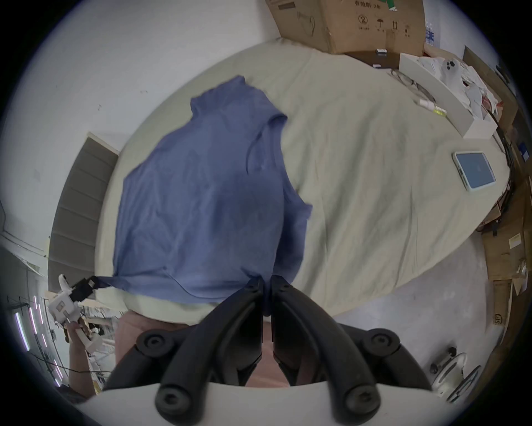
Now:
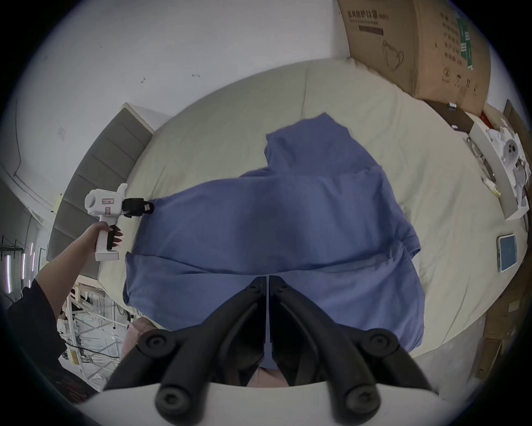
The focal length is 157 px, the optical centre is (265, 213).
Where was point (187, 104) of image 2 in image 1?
[143, 120]
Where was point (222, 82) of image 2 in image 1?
[168, 92]
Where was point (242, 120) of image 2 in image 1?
[178, 122]
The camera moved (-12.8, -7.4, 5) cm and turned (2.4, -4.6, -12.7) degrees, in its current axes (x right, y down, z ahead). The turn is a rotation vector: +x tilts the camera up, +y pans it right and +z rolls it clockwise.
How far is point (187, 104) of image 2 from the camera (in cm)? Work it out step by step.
Match in image 1: (143, 120)
Lens distortion: too large to triangulate
Estimated depth ≈ 83.8 cm
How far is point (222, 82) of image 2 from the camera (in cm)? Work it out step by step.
Match in image 1: (168, 92)
Lens distortion: too large to triangulate
Estimated depth ≈ 72.9 cm
